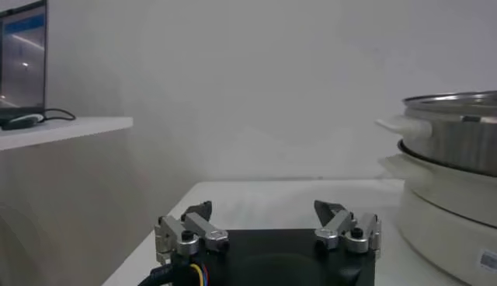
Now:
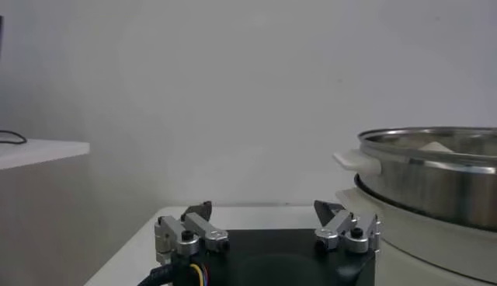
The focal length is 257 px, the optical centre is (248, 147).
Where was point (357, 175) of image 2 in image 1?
[401, 141]
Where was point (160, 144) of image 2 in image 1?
[195, 120]
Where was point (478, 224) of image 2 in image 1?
out of view
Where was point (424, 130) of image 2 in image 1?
[476, 95]
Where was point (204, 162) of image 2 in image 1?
[238, 137]
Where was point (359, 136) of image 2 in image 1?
[404, 101]
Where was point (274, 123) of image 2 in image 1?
[308, 97]
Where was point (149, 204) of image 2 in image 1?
[185, 178]
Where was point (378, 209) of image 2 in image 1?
[428, 172]
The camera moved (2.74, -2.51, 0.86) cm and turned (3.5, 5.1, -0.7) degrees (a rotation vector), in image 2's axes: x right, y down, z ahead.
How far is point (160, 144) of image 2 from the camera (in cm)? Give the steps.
Match in image 1: (195, 120)
Lens distortion: small
Corrected for the turn = (195, 120) rotated by (-3.5, -5.1, 0.7) degrees = (171, 135)
Shift in x = 171 − 160 = 11 px
Pixels from centre = 171 − 248 = -77 px
Depth = (focal length × move right − pixels from centre × move ahead) / shift = (257 × 2.74 − (-77) × 0.86) / 11 = (704.18 − (-66.22)) / 11 = 770.4 / 11 = 70.0 cm
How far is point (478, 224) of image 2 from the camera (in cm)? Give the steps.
Match in image 1: out of view, so can't triangulate
Estimated depth ≈ 24.5 cm
